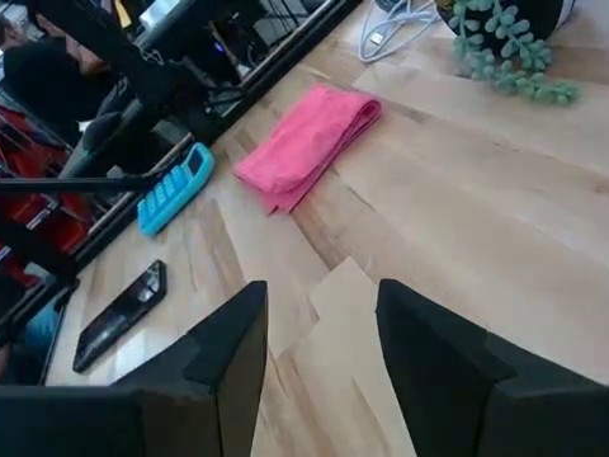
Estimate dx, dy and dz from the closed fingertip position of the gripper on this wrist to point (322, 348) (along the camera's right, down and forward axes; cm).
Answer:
(0.5, 5.6, 14.6)

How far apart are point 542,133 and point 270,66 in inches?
20.37

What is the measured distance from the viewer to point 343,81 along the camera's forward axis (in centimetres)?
48.8

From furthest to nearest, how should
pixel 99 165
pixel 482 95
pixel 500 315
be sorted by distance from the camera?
pixel 99 165, pixel 482 95, pixel 500 315

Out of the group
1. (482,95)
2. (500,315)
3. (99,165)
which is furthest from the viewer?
(99,165)

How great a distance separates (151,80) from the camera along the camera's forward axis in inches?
23.71

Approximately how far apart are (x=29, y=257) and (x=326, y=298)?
0.629m

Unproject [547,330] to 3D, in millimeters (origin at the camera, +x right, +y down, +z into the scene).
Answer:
(107, 45, 184)

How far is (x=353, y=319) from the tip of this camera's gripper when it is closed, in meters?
0.153

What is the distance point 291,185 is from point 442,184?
0.535 ft

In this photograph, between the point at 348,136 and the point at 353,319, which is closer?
the point at 353,319

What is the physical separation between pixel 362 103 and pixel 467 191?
177 millimetres

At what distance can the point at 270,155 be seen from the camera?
478 mm

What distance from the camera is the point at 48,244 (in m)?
0.702

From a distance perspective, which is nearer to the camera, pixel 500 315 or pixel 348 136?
pixel 500 315

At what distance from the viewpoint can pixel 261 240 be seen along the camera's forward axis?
381 mm

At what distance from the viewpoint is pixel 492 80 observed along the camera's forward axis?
12.54 inches

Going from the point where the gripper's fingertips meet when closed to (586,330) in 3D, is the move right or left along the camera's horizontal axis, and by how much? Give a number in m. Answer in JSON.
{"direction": "right", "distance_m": 0.112}

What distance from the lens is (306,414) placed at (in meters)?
0.232

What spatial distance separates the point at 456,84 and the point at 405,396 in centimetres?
32.1

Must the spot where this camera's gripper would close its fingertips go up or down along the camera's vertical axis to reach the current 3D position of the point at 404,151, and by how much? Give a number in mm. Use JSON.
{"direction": "up", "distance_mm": 80}

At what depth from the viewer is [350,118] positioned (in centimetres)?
40.6

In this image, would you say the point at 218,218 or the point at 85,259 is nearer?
the point at 218,218

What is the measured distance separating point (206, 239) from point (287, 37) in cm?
41.9

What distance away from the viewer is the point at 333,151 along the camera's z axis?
401mm

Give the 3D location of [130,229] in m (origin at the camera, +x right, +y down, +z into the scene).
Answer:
(-0.296, 0.001, 0.687)

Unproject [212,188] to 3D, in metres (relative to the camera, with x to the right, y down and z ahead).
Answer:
(-0.123, -0.053, 0.545)
